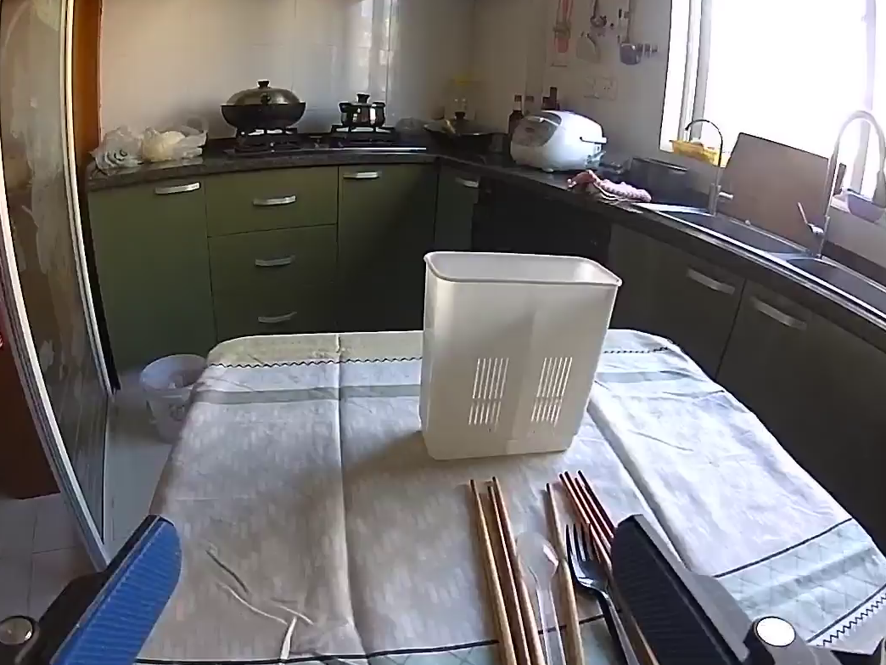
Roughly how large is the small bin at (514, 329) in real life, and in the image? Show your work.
Physical size ≈ 16.3 cm
Edges: (515, 453), (523, 254)
Apparent size = √((523 - 515)² + (453 - 254)²) = 199 px
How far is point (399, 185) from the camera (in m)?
1.840
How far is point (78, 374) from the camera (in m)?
1.202
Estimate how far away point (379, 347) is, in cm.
59.7
